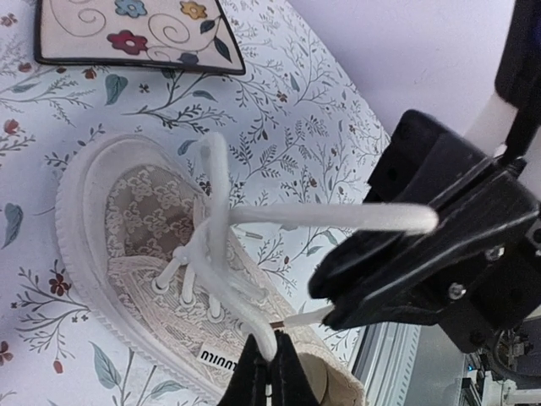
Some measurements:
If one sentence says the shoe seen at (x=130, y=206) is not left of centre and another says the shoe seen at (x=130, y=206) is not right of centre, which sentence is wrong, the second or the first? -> The first
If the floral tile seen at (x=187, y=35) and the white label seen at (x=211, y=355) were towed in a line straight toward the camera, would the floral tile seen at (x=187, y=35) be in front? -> No
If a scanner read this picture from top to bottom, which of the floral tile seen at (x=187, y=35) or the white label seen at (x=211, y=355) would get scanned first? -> The floral tile
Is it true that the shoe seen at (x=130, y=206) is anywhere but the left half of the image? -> No
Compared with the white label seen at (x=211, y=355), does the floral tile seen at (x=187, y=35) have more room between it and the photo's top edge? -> No
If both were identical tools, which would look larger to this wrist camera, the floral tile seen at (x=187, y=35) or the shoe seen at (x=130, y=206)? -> The shoe
